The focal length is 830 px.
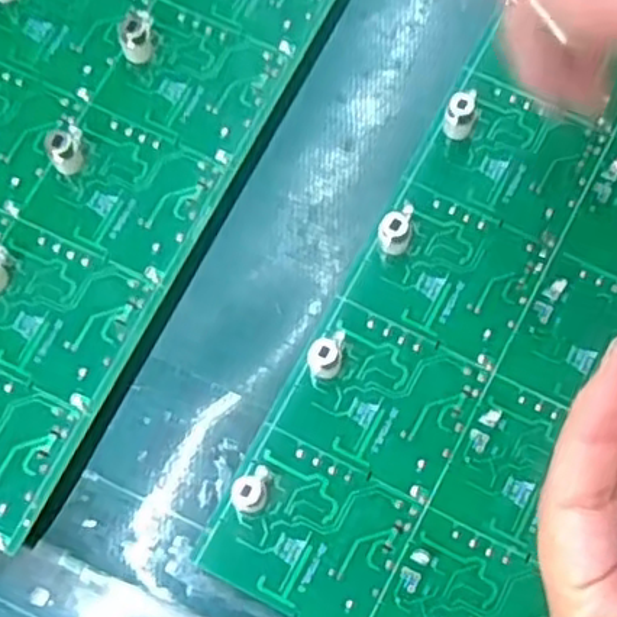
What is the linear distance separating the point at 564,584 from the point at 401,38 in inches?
7.79

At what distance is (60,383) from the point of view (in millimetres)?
252

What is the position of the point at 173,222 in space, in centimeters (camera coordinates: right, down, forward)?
(-4.3, -2.6, 27.2)

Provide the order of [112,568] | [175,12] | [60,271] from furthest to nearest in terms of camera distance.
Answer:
[175,12] > [60,271] > [112,568]

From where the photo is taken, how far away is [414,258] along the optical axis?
26.5 cm

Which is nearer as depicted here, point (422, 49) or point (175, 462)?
point (175, 462)

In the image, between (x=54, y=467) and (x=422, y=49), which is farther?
(x=422, y=49)

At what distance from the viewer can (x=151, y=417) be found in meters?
0.257

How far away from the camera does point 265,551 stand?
232 millimetres

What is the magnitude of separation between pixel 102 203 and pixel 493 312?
0.129 meters

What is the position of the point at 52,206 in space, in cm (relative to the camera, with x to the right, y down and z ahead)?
(-8.1, -3.1, 27.4)

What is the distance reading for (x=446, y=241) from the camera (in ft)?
0.874

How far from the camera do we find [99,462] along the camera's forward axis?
0.253 m

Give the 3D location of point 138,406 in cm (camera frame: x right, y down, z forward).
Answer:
(-5.3, 3.1, 25.9)

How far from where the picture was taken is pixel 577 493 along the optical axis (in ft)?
0.633

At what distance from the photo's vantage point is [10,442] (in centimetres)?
24.6

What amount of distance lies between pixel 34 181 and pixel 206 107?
0.061 meters

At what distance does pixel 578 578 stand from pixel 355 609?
0.066 metres

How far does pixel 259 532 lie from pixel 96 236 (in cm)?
10.7

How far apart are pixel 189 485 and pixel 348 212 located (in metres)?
0.103

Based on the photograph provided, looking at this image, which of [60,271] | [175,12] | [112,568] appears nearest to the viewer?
[112,568]

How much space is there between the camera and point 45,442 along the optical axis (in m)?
0.246
